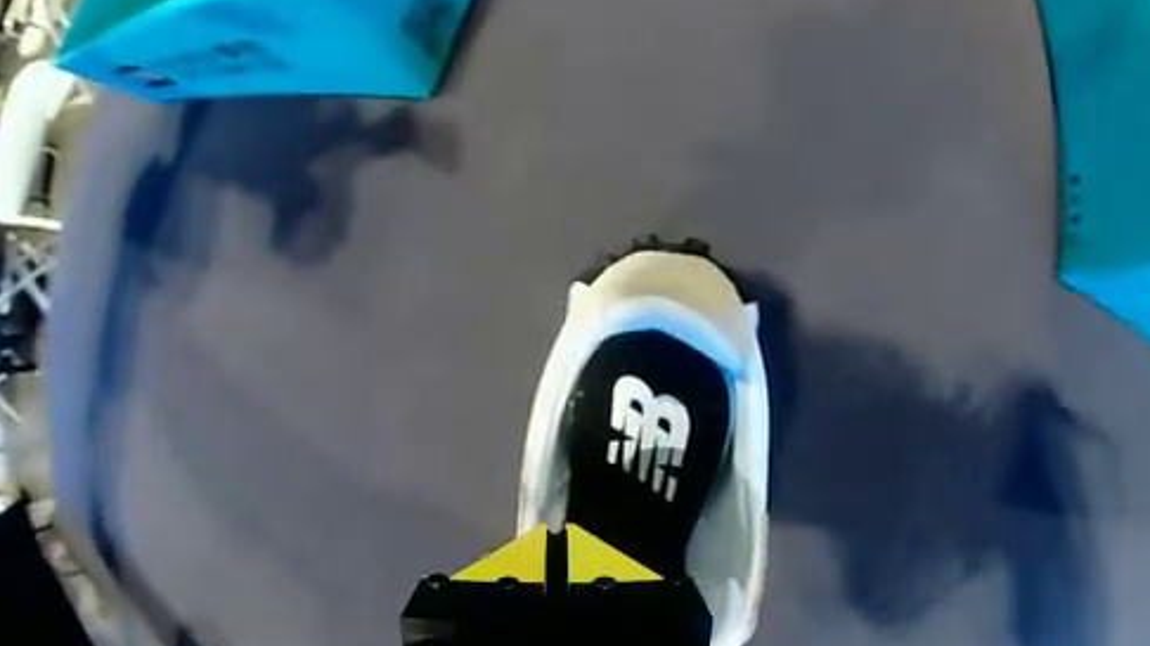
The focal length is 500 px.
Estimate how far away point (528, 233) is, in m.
0.261
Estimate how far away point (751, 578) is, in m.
0.146
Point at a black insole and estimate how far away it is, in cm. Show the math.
Location: (651, 403)
Edge pixels: (567, 420), (714, 473)
Apparent span = sqrt((714 - 567)**2 + (473 - 420)**2) = 156 px
True span ~ 5.9 cm
Distance from the camera = focal length * true span / apparent span = 500 * 5.9 / 156 = 18.9 cm
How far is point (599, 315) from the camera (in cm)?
15.2
